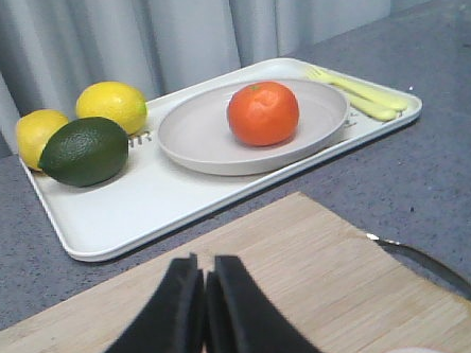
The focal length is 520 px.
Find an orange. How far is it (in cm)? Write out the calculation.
Position in the image: (263, 112)
Edges: (228, 122), (297, 105)
Size in the image = sqrt((297 - 228)^2 + (122 - 105)^2) = 71 px
Real size ≈ 6.8 cm
Distance = focal length * real size / size in the image = 520 * 6.8 / 71 = 49.8 cm
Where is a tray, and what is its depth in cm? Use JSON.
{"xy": [157, 195], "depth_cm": 48.0}
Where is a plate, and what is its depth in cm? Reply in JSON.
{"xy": [195, 137], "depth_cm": 57.3}
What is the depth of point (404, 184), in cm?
42.9
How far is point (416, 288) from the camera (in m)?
0.309
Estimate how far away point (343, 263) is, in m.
0.339
